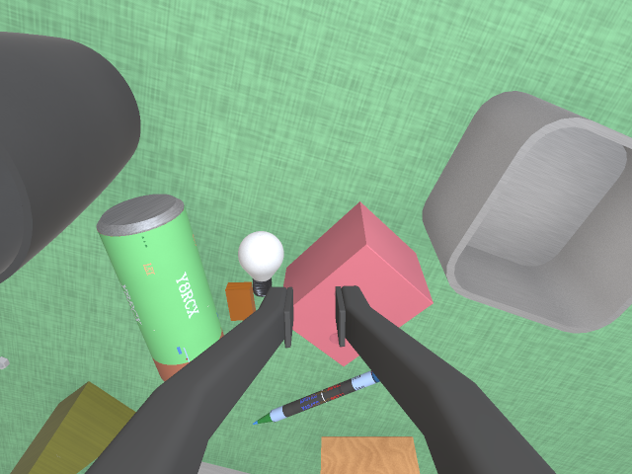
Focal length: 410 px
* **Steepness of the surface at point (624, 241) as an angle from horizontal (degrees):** 90
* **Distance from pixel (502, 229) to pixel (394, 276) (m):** 0.10
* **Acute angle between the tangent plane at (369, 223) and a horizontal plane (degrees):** 90
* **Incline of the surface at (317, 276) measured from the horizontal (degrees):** 90
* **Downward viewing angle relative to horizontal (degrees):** 61
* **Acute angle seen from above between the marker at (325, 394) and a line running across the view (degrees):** 32
